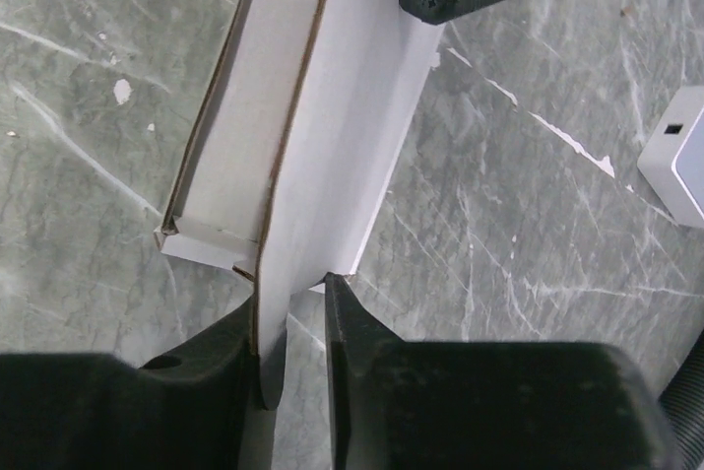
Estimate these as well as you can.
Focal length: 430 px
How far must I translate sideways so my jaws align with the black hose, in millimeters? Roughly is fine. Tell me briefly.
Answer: 346 mm to the right, approximately.
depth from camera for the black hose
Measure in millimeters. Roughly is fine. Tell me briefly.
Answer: 385 mm.
